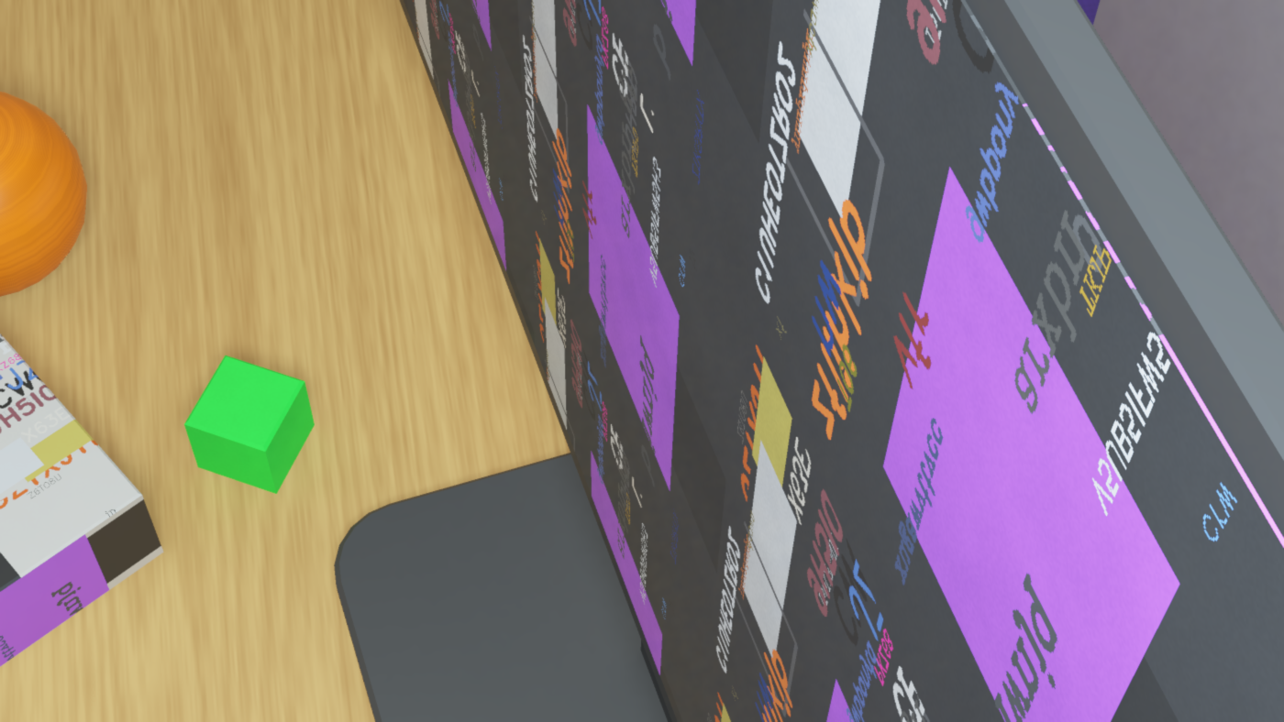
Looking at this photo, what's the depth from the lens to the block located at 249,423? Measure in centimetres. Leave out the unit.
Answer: 69.7
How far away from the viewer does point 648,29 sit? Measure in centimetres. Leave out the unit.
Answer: 39.6
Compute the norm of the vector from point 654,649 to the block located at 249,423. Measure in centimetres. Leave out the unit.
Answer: 18.9
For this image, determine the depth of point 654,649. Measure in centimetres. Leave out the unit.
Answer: 58.6
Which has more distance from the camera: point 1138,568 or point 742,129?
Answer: point 742,129
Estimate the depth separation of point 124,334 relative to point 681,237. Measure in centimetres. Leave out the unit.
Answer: 33.9
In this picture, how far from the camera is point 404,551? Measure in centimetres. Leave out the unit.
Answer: 69.4
